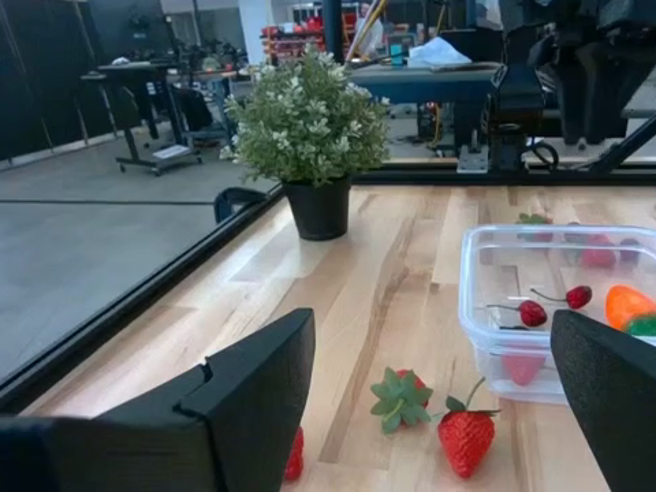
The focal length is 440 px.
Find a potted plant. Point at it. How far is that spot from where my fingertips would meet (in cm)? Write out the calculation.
Where the fingertips would meet: at (435, 327), depth ~ 11.0 cm
Potted plant: at (310, 118), depth ~ 46.2 cm
Forward = object depth - fingertip depth = 46.2 - 11.0 = 35.2 cm
Right of the fingertips ~ -9.8 cm
Down from the fingertips ~ -15.7 cm
Straight-line distance = sqrt(forward**2 + right**2 + down**2) = sqrt(35.2**2 + (-9.8)**2 + (-15.7)**2) = 39.8 cm
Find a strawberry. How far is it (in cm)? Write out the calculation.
Position in the image: (465, 429)
Edges: (440, 440), (492, 421)
Size in pixels = sqrt((492 - 440)**2 + (440 - 421)**2) = 55 px
True size ~ 3.3 cm
Depth = focal length * true size / size in pixels = 440 * 3.3 / 55 = 26.4 cm
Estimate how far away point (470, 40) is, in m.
1.06
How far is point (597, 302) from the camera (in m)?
0.38
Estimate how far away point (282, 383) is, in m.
0.08
